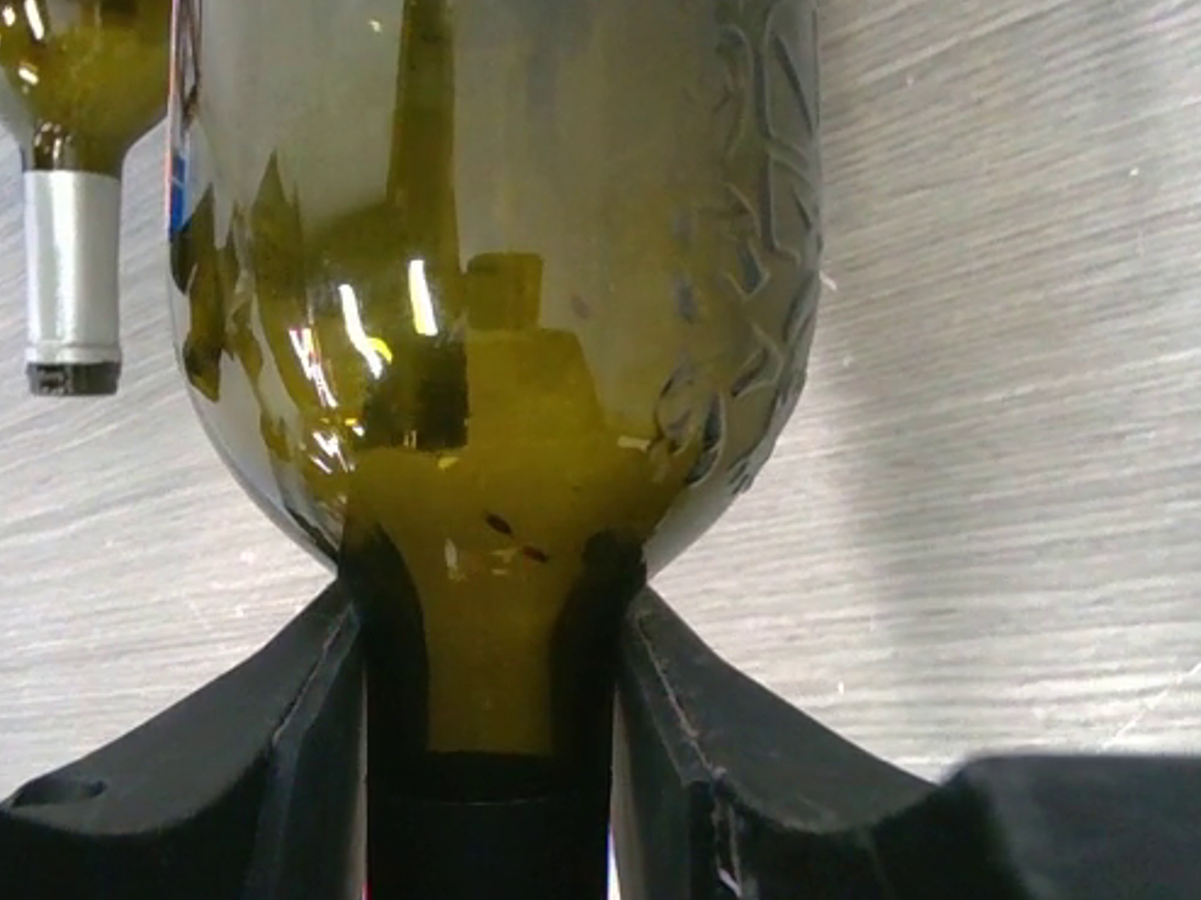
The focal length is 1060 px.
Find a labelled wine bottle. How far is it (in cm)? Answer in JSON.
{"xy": [497, 242], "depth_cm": 9.7}
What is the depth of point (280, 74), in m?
0.102
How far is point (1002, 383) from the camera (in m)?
0.246
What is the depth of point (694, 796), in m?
0.076
